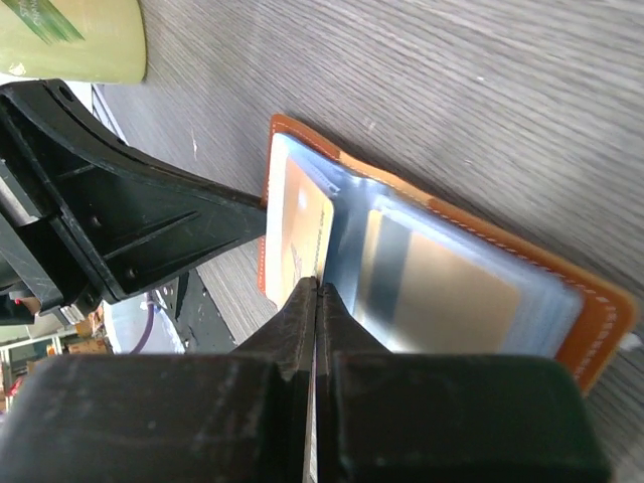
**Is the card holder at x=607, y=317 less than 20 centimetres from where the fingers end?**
yes

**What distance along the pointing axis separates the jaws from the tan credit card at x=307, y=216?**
2.8 centimetres

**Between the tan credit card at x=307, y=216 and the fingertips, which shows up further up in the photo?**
the tan credit card at x=307, y=216

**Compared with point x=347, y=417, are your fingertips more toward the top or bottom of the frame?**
top

